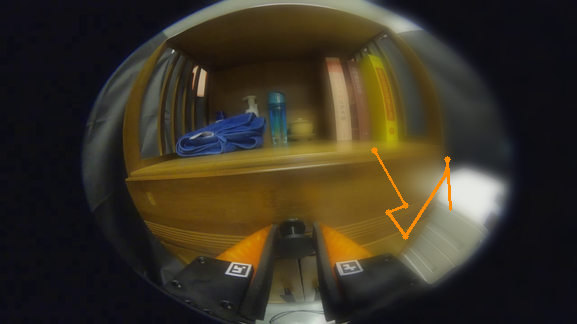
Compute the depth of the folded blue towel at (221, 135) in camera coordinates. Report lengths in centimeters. 22.7 centimetres.
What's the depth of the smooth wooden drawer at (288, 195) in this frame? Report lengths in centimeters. 14.0 centimetres.
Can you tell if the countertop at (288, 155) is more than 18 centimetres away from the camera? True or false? False.
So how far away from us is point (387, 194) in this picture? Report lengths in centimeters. 15.0 centimetres.
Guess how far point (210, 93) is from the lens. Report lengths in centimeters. 41.3 centimetres.
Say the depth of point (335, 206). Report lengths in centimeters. 14.7 centimetres.
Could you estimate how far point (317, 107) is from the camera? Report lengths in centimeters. 46.6 centimetres.
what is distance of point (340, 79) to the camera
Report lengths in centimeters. 29.2 centimetres.
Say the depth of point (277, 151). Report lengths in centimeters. 18.0 centimetres.
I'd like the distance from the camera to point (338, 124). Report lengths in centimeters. 32.5 centimetres.
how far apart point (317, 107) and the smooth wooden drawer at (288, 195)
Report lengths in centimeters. 43.3 centimetres.
